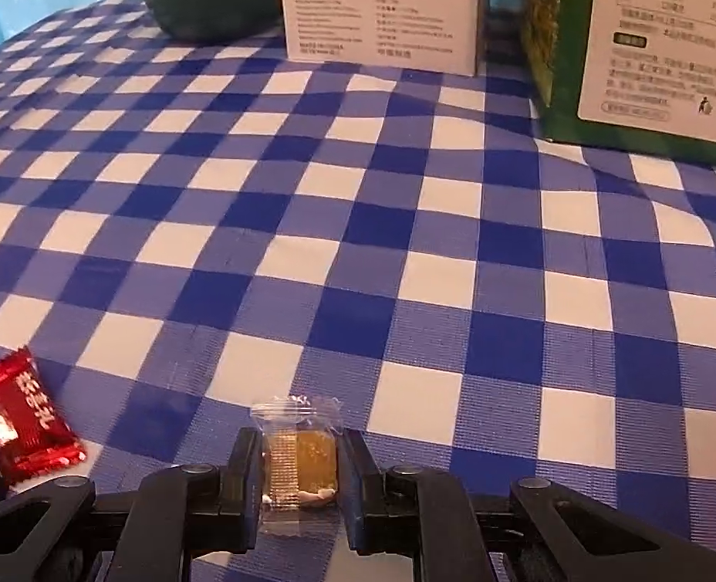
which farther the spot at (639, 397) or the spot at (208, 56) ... spot at (208, 56)
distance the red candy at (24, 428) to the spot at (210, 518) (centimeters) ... 11.4
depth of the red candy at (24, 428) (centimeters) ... 16.2
